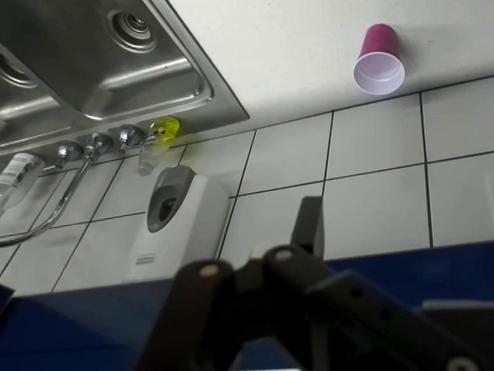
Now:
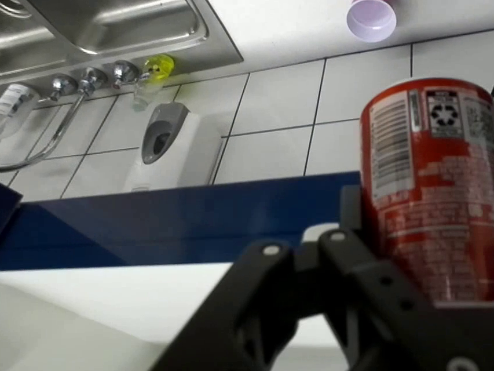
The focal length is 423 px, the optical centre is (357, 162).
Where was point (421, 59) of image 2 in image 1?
[432, 108]
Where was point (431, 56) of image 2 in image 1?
[442, 104]
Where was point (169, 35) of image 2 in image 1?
[175, 97]
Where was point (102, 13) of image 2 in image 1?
[108, 79]
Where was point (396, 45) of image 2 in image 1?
[404, 94]
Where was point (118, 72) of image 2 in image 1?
[123, 136]
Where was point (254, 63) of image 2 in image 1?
[260, 120]
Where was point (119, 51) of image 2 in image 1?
[124, 116]
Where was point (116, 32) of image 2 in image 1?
[121, 96]
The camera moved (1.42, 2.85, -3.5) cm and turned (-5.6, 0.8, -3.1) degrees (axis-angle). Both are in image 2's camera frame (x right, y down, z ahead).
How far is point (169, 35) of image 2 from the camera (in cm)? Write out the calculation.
Match in image 1: (175, 97)
Lens distortion: small
With the camera's turn undone = (175, 97) rotated by (5.6, -0.8, 3.1) degrees = (169, 43)
Disparity in y = 43 - 35 = 8 px, too small to triangulate
Estimated depth ≈ 101.0 cm
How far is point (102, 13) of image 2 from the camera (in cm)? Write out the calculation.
Match in image 1: (108, 79)
Lens distortion: small
With the camera's turn undone = (108, 79) rotated by (5.6, -0.8, 3.1) degrees = (99, 20)
Disparity in y = 20 - 13 = 7 px, too small to triangulate
Estimated depth ≈ 108.7 cm
